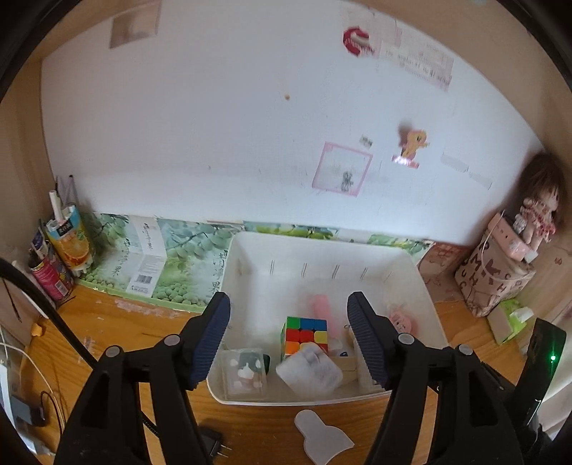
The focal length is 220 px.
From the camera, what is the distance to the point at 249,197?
31.1cm

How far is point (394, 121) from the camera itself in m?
0.237

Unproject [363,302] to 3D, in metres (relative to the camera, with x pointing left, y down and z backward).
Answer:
(-0.038, 0.031, -0.101)

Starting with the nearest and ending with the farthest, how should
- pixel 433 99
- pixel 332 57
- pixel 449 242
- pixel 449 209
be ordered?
pixel 332 57
pixel 433 99
pixel 449 209
pixel 449 242

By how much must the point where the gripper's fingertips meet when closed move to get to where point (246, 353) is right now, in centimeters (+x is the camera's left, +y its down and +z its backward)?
(4.9, 10.5, -11.2)

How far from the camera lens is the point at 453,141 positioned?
0.244 m

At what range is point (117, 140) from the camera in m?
0.228

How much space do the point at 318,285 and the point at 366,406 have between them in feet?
0.747

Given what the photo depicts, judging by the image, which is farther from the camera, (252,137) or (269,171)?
(269,171)

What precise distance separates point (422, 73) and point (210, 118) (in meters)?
0.286

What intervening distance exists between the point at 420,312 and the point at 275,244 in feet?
0.875

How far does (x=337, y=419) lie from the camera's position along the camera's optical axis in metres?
0.216

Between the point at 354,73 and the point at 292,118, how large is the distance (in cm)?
9.8

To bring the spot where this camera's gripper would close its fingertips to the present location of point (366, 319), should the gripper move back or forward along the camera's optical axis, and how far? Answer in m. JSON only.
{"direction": "back", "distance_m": 0.041}

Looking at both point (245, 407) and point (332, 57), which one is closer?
point (332, 57)

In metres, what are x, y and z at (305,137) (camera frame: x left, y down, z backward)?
(-0.024, -0.129, -0.256)

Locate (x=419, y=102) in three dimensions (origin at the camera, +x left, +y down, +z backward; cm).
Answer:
(-18.0, -18.5, -21.3)

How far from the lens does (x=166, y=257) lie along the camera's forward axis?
1.247 ft

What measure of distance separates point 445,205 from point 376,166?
0.571 ft

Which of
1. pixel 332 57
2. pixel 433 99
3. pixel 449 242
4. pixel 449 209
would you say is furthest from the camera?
pixel 449 242

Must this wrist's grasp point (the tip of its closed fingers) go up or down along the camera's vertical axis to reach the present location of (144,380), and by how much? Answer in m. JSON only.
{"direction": "down", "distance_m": 0.020}

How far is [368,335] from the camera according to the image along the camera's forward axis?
0.085m

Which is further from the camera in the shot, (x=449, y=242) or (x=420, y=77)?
(x=449, y=242)

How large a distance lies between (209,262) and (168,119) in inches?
10.16

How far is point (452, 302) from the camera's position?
1.285ft

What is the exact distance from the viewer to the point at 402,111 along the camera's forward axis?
0.225 m

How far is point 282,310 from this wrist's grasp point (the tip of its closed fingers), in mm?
227
